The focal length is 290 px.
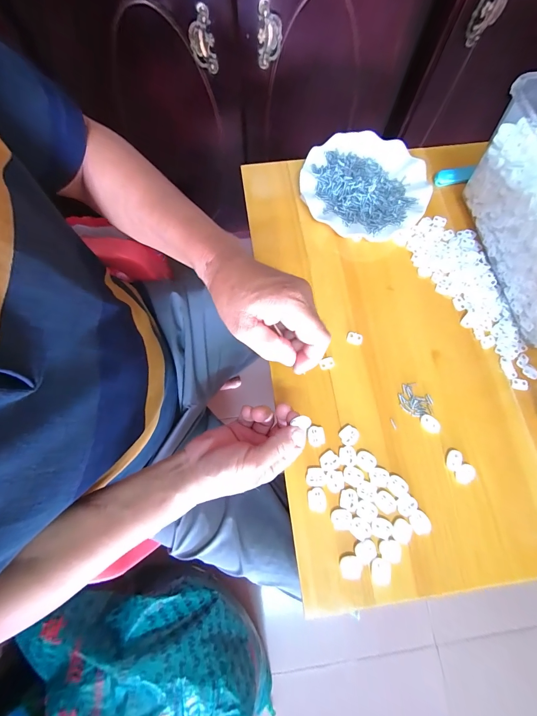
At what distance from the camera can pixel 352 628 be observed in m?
0.778

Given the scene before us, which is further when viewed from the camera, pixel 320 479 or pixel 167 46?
pixel 167 46

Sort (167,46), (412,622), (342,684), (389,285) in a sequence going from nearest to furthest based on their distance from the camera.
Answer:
1. (389,285)
2. (167,46)
3. (412,622)
4. (342,684)

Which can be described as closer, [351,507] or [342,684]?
[351,507]

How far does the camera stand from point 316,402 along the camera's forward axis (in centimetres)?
36.2

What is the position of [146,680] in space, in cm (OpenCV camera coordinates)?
(-18.8, 49.6, 45.3)

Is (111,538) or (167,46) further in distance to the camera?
(167,46)

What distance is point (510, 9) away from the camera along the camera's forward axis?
483mm

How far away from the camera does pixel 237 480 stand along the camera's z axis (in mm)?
280

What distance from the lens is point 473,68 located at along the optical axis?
1.899 feet

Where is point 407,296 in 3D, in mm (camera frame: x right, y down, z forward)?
(191, -84, 404)

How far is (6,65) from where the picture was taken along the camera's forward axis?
221mm

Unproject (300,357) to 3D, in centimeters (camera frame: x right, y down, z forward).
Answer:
(3.0, -0.1, 27.0)

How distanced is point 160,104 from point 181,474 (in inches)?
25.62

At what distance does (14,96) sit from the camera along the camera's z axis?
0.224m

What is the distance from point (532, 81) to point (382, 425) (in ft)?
1.376

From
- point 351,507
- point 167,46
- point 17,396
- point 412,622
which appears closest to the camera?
point 17,396

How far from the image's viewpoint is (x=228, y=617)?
560 millimetres

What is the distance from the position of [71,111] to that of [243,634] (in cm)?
81.6

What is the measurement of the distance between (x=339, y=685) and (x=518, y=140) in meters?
1.967

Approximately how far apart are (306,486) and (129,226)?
34.7cm

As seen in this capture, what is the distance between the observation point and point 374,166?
452mm

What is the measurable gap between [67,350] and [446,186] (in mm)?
556
